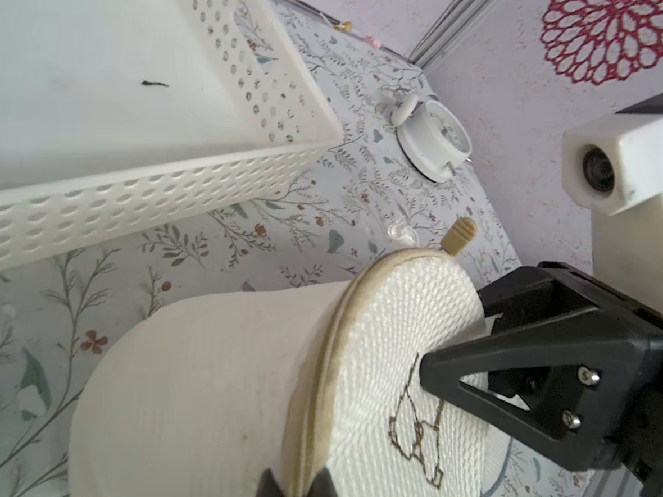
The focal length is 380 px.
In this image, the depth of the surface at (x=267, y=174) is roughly 29.3 centimeters.
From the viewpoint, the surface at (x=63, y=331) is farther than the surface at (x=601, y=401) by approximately 3.7 centimeters.
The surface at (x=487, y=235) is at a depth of 63.8 centimeters.
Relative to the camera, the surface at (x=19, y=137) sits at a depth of 22.8 centimeters.
